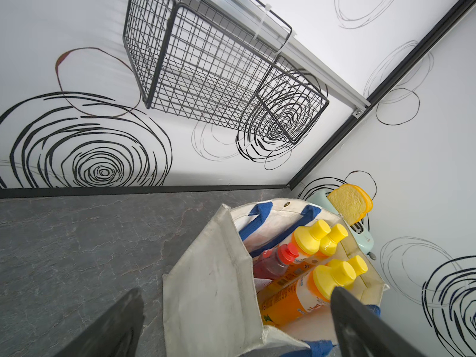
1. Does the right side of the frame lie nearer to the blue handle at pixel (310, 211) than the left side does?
Yes.
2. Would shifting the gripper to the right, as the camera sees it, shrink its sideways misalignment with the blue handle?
Yes.
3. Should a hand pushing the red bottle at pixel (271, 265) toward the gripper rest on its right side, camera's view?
Yes.
